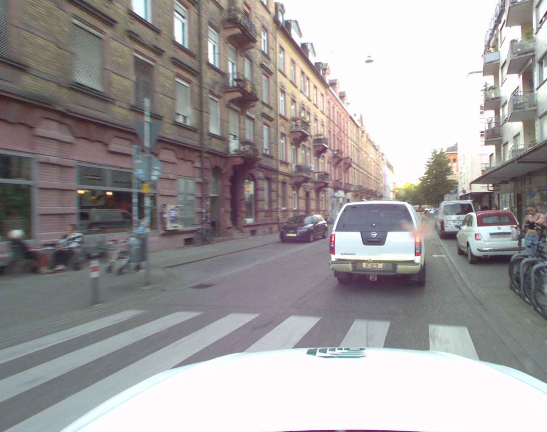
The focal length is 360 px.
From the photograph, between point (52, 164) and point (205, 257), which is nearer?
point (52, 164)

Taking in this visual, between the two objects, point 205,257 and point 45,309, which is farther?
point 205,257

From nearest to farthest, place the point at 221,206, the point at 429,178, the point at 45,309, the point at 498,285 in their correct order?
1. the point at 498,285
2. the point at 45,309
3. the point at 221,206
4. the point at 429,178

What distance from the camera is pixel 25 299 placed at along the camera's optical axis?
7.62m

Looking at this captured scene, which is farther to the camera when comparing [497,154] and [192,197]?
[497,154]

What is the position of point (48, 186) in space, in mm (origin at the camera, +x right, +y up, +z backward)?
(-6049, 818, -11063)

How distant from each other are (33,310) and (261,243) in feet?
36.5

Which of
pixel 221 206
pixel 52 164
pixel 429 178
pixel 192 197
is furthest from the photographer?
pixel 429 178

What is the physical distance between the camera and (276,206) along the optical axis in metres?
26.2

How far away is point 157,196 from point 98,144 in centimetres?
309

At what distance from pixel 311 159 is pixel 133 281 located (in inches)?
1064

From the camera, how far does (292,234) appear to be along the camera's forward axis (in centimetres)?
1816

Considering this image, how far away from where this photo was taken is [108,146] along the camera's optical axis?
13058 mm

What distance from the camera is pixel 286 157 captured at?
2845cm

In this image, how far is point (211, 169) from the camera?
60.4 ft

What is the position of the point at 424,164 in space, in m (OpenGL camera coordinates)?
(27.88, 9.29, -62.05)

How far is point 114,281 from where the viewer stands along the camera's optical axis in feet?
30.0

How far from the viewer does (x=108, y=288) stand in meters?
8.49

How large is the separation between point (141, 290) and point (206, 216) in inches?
388

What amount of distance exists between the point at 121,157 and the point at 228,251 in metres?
4.97

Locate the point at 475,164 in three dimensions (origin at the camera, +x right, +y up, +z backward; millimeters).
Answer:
(24757, 6206, -40366)

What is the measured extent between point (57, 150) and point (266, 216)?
14.8m

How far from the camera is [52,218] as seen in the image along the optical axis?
1117cm
